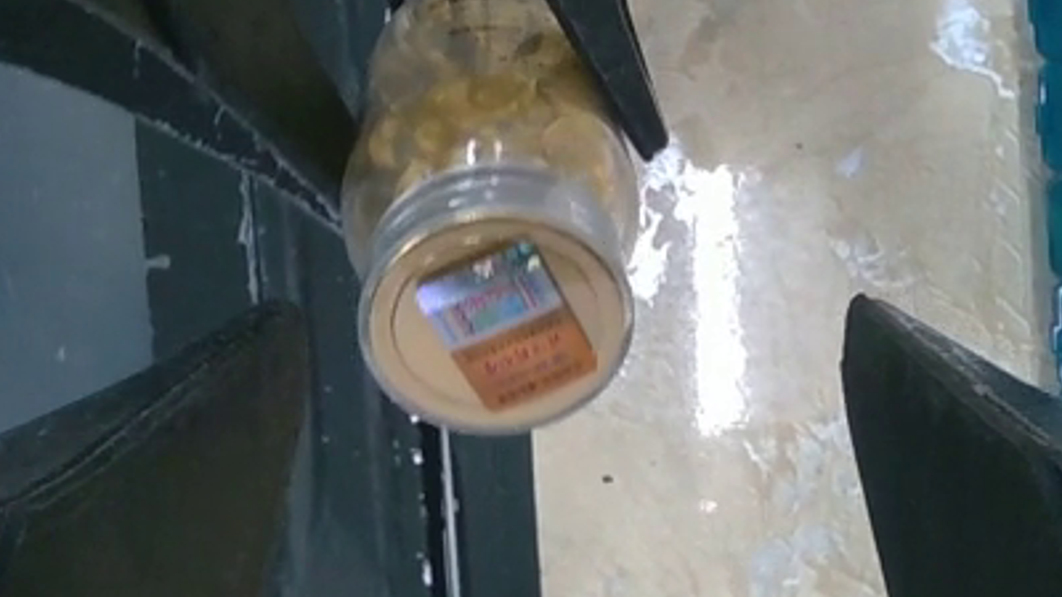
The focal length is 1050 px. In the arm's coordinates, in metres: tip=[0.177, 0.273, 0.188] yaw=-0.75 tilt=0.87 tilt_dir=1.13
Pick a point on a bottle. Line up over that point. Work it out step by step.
Bottle: pixel (492, 173)
Where the gripper would land: (571, 322)
Offset right in the picture ≈ -0.011 m
Offset up in the picture ≈ 0.021 m
Picture right, in the arm's axes = (cos(yaw), sin(yaw)) = (cos(-0.75), sin(-0.75)) = (0.732, -0.682)
Picture up, in the arm's axes = (-sin(yaw), cos(yaw)) = (0.682, 0.732)
Move = offset right * picture right + offset up * picture up = -0.011 * (0.732, -0.682) + 0.021 * (0.682, 0.732) = (0.006, 0.023) m
Goal = tip + move = (0.177, 0.273) + (0.006, 0.023) = (0.183, 0.296) m
Distance to move = sqrt(0.006^2 + 0.023^2) = 0.024 m
Lined up to begin with (within 0.02 m)? 0.024 >= 0.02, so no
